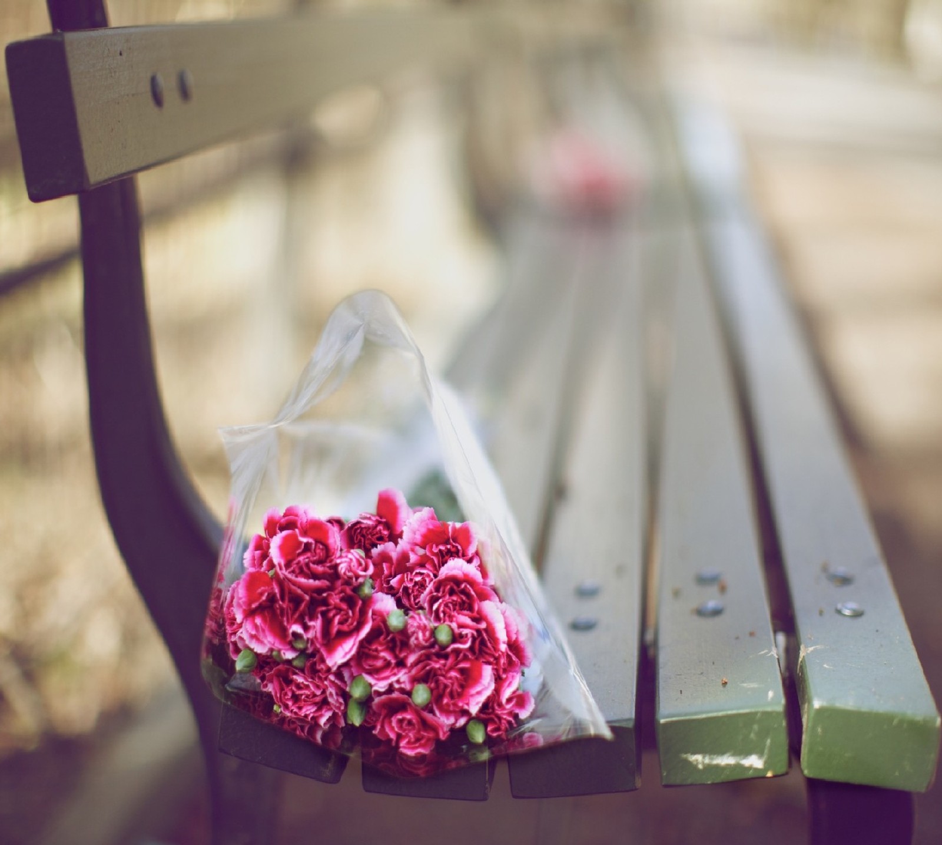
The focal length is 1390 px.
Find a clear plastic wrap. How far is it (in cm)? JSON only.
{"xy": [384, 571], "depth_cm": 96.8}
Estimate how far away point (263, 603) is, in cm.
95.9
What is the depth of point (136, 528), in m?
1.124
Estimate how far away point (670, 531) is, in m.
1.219
